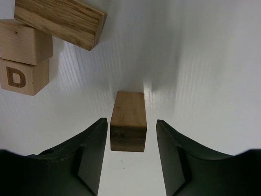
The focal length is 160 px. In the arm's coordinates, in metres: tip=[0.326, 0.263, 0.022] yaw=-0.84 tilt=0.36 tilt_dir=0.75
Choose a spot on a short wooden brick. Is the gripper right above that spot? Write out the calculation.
Short wooden brick: pixel (128, 118)
Spot straight below the gripper: (130, 123)
Offset right in the image ≈ 0.000 m
Offset up in the image ≈ 0.013 m
Image right, in the arm's axes = (cos(yaw), sin(yaw)) = (cos(-0.84), sin(-0.84)) = (0.667, -0.745)
Image up, in the arm's axes = (-sin(yaw), cos(yaw)) = (0.745, 0.667)
Move = offset right · image right + offset up · image up = 0.000 · (0.667, -0.745) + 0.013 · (0.745, 0.667) = (0.010, 0.009) m
Goal = tip + move = (0.326, 0.263) + (0.010, 0.009) = (0.336, 0.272) m
Length of the move = √(0.010² + 0.009²) = 0.013 m
Lined up (within 0.02 m)? 0.013 < 0.02, so yes
